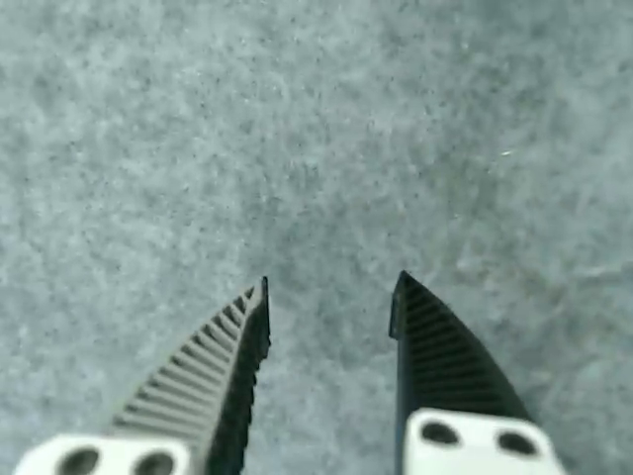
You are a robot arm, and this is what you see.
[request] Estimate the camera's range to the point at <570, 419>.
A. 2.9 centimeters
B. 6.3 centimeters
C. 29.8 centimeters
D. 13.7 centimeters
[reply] D.
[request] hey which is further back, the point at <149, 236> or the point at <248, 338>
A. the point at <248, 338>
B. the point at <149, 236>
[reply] B.
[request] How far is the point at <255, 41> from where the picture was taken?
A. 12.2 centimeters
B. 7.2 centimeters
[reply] A.
